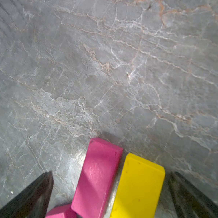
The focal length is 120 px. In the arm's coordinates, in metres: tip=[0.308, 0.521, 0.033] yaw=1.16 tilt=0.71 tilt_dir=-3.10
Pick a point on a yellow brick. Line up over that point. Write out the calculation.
Yellow brick: pixel (138, 186)
Going straight down, the gripper lands at: (114, 175)
Error right in the picture ~ 0.020 m
Error up in the picture ~ -0.006 m
Picture right, in the arm's axes = (cos(yaw), sin(yaw)) = (cos(1.16), sin(1.16)) = (0.399, 0.917)
Picture up, in the arm's axes = (-sin(yaw), cos(yaw)) = (-0.917, 0.399)
Move = error right * picture right + error up * picture up = 0.020 * (0.399, 0.917) + (-0.006) * (-0.917, 0.399) = (0.013, 0.016) m
Goal = tip + move = (0.308, 0.521) + (0.013, 0.016) = (0.321, 0.537) m
Distance to move = sqrt(0.013**2 + 0.016**2) = 0.021 m
Lined up to begin with (within 0.02 m)? 0.021 >= 0.02, so no
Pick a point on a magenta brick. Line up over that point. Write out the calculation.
Magenta brick: pixel (97, 177)
Going straight down, the gripper lands at: (114, 175)
Error right in the picture ~ -0.016 m
Error up in the picture ~ -0.003 m
Picture right, in the arm's axes = (cos(yaw), sin(yaw)) = (cos(1.16), sin(1.16)) = (0.399, 0.917)
Picture up, in the arm's axes = (-sin(yaw), cos(yaw)) = (-0.917, 0.399)
Move = error right * picture right + error up * picture up = -0.016 * (0.399, 0.917) + (-0.003) * (-0.917, 0.399) = (-0.004, -0.016) m
Goal = tip + move = (0.308, 0.521) + (-0.004, -0.016) = (0.304, 0.505) m
Distance to move = sqrt((-0.004)**2 + (-0.016)**2) = 0.016 m
Lined up to begin with (within 0.02 m)? 0.016 < 0.02, so yes
